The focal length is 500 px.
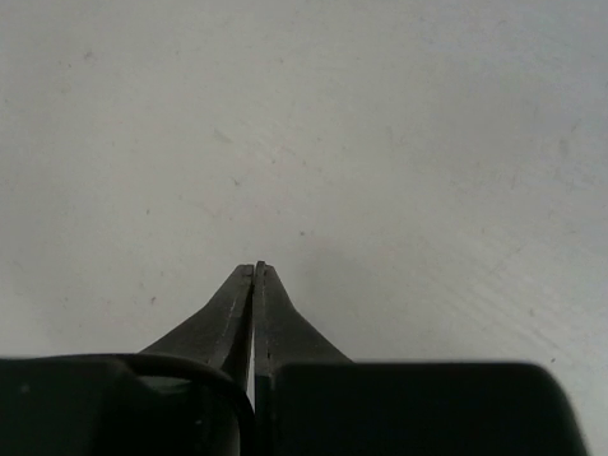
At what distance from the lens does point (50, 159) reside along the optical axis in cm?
25.3

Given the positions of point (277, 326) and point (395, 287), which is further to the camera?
point (395, 287)

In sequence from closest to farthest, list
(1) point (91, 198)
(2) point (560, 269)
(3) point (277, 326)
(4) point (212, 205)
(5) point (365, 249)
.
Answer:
(3) point (277, 326) < (2) point (560, 269) < (5) point (365, 249) < (4) point (212, 205) < (1) point (91, 198)

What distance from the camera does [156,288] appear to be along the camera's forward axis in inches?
8.49

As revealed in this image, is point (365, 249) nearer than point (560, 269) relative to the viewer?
No

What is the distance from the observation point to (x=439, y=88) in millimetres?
201

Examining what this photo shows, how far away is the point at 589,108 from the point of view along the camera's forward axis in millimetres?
182

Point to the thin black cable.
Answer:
(240,413)

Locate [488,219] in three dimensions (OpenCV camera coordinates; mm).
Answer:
(66, -3, 183)

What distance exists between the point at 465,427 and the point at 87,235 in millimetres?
231

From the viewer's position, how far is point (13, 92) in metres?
0.275

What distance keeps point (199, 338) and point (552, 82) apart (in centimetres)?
16.6

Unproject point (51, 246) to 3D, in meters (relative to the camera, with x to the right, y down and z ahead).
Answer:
(-0.124, 0.009, 0.238)

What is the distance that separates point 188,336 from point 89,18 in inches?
9.77

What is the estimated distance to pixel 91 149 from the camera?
246 mm

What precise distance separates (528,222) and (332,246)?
0.232ft

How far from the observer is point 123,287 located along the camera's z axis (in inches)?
8.68

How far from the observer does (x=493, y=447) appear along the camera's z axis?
32mm
